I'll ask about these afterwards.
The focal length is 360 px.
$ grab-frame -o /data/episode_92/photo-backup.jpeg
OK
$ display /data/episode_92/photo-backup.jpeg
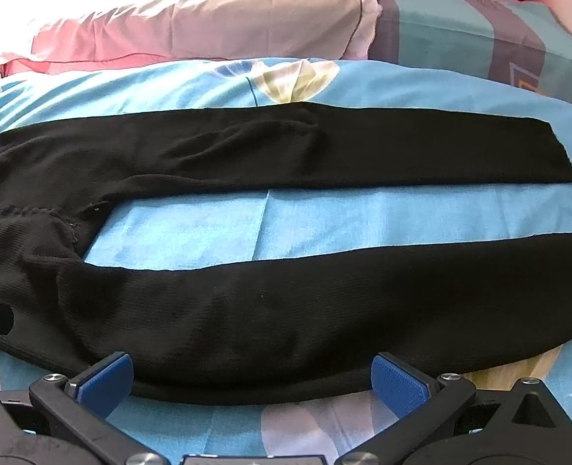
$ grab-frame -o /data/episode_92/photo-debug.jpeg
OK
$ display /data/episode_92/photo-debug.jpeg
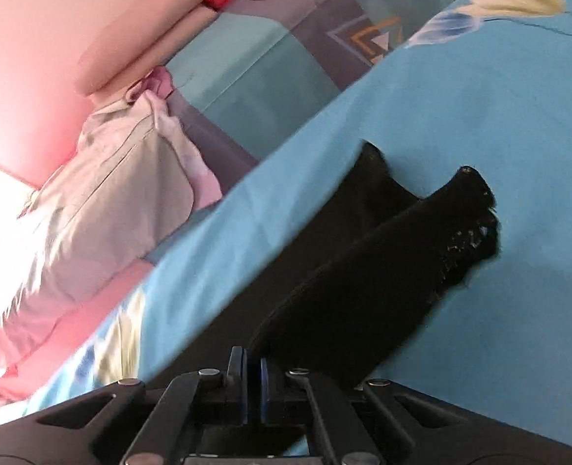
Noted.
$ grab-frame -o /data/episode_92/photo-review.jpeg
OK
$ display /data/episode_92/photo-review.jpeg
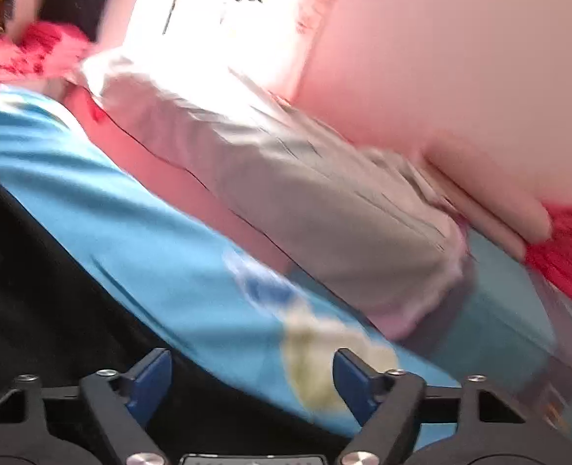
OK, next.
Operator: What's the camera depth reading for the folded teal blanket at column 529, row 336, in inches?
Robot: 25.4 in
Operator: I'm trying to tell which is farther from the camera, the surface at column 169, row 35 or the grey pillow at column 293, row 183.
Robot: The surface at column 169, row 35
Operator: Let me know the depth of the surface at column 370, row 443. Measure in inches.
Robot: 2.3 in
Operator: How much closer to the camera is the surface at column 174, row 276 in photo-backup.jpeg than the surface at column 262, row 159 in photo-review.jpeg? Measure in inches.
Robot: 20.0 in
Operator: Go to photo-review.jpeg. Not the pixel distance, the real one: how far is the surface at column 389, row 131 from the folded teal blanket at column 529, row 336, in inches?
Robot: 33.6 in
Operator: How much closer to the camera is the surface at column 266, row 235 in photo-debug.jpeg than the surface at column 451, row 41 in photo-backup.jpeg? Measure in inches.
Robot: 18.3 in
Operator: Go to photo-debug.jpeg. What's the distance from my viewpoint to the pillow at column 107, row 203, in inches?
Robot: 29.6 in
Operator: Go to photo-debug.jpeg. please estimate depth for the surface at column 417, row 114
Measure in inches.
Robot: 10.9 in
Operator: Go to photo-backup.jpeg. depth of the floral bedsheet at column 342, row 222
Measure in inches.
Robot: 12.5 in
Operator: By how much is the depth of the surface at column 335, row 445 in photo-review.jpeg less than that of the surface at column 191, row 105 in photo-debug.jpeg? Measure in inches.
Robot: 19.6 in
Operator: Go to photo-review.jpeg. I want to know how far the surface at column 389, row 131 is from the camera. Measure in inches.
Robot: 49.4 in
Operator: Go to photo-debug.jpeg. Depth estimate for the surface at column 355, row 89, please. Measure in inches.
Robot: 13.3 in
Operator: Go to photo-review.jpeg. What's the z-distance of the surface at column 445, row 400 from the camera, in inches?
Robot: 3.1 in
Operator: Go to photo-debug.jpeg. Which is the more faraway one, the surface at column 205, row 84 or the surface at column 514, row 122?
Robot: The surface at column 205, row 84
